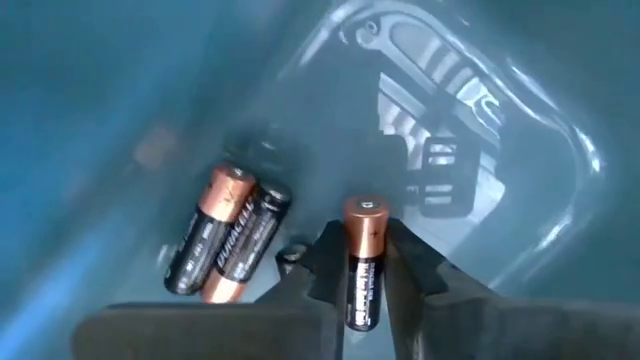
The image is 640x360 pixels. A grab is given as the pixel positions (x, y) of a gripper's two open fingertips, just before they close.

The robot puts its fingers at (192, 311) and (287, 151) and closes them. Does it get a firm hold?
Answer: Yes

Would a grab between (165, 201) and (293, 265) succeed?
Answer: Yes

